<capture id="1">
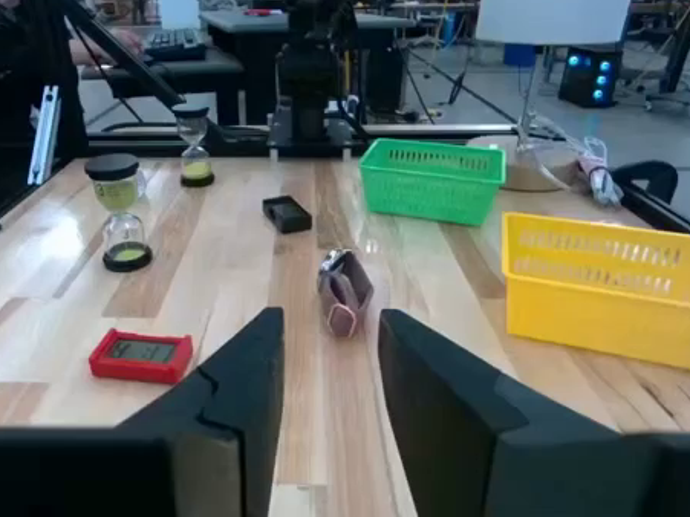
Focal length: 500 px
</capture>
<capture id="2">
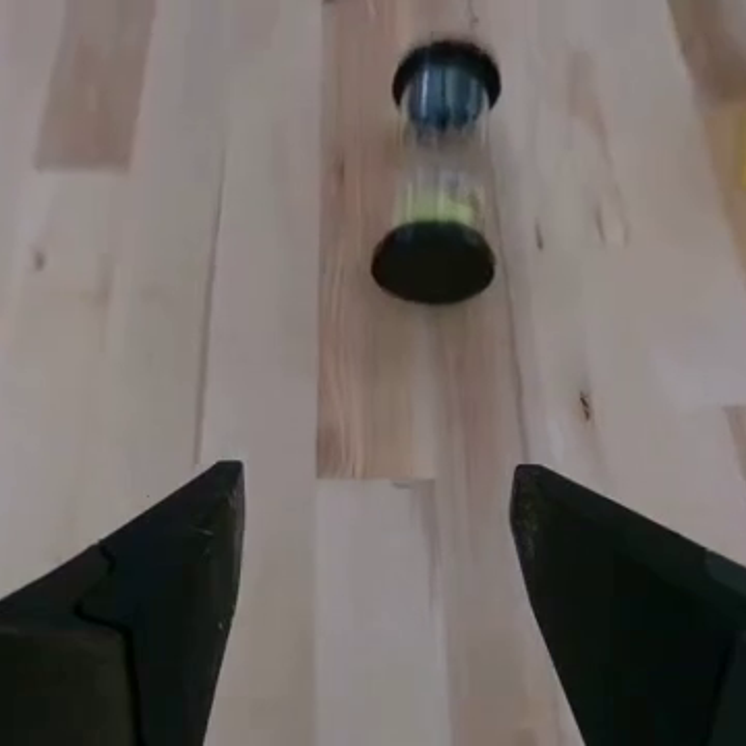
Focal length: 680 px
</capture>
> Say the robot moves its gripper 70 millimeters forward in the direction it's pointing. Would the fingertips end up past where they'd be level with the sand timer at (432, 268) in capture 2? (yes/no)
No.
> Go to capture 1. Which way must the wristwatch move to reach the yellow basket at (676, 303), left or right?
right
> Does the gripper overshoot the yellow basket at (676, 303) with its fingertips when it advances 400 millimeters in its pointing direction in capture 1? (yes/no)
Yes.
